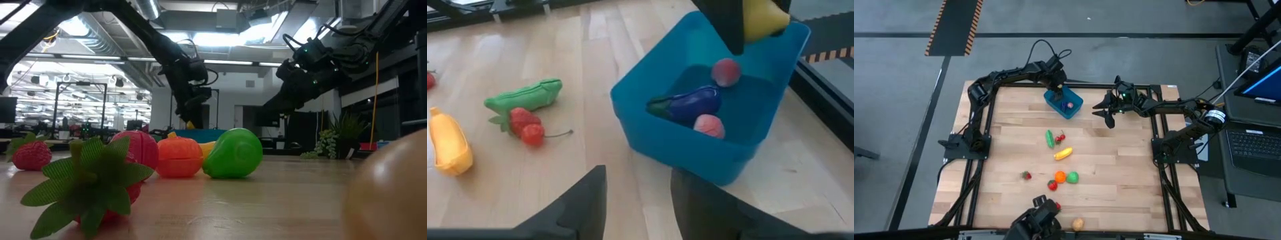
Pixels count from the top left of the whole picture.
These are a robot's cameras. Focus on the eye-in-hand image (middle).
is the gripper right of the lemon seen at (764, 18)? No
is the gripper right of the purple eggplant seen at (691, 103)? No
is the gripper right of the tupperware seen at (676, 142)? No
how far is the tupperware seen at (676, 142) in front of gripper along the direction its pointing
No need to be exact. 10 cm
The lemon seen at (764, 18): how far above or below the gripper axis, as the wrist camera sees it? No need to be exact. Up 8 cm
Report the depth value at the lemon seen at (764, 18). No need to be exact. 23 cm
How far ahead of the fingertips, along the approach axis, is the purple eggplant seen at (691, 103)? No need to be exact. 16 cm
